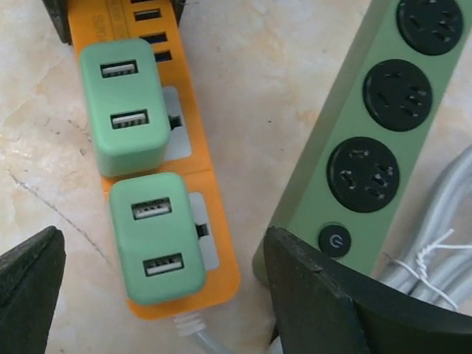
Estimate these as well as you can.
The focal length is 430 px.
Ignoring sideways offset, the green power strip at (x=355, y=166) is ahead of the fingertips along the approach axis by 0.053 m.
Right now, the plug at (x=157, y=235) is 0.008 m from the gripper tips.
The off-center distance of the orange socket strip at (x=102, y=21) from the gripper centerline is 0.030 m to the left.
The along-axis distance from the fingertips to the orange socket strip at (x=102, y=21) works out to 0.099 m.
